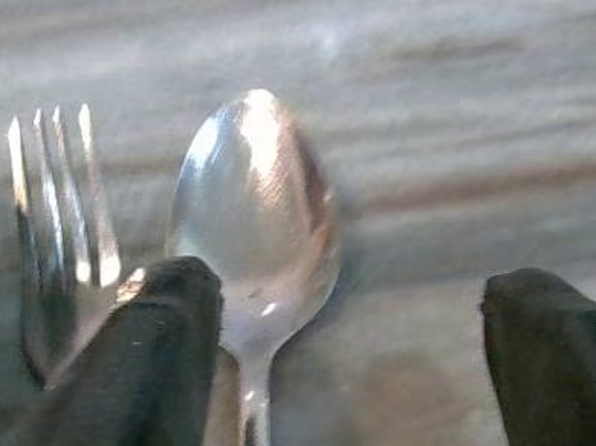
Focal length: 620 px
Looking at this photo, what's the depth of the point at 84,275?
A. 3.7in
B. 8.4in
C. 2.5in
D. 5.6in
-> D
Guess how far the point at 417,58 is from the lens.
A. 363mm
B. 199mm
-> B
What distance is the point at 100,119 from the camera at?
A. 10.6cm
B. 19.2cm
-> B
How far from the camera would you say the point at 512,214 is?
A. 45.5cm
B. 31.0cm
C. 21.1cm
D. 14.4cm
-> D
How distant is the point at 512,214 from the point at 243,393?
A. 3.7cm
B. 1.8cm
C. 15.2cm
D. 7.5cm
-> D
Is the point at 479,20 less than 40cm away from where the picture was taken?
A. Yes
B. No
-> A
